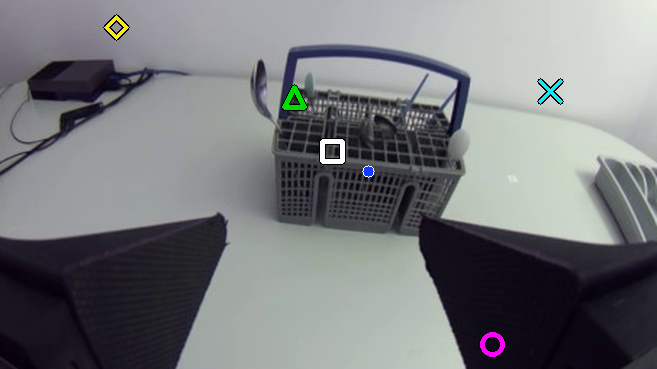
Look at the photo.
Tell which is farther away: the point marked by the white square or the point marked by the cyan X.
The point marked by the cyan X is further away.

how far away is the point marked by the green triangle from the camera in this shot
Close to 41.9 cm.

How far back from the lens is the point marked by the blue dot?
Estimated at 35.6 cm.

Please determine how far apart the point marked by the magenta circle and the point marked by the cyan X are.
Just about 88.1 cm.

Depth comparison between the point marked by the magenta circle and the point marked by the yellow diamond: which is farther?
The point marked by the yellow diamond is the more distant one.

